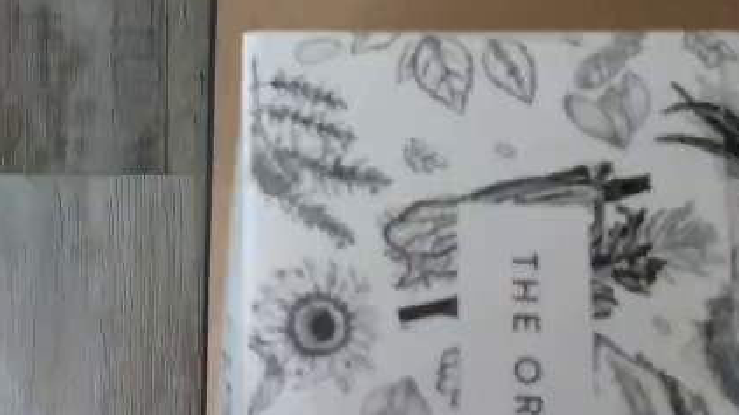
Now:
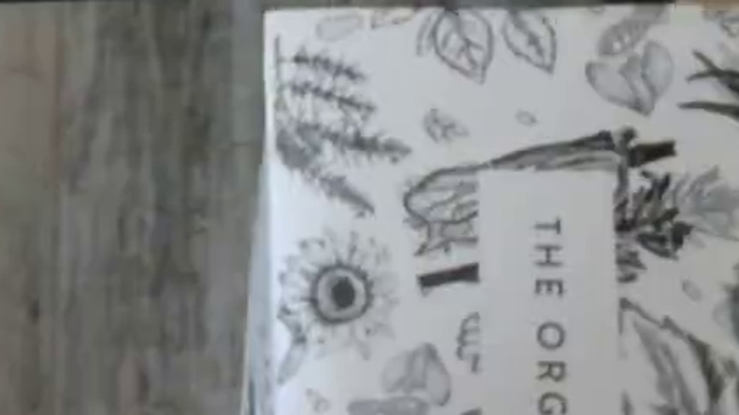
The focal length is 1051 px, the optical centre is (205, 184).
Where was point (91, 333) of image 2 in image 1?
out of view
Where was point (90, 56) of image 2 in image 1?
out of view
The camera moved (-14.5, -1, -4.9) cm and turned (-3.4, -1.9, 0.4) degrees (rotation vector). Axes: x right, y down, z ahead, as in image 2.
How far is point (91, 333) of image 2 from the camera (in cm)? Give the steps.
Match in image 1: out of view, so can't triangulate
Estimated depth ≈ 43.1 cm
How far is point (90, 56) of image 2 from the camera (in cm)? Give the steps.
Match in image 1: out of view, so can't triangulate
Estimated depth ≈ 43.7 cm
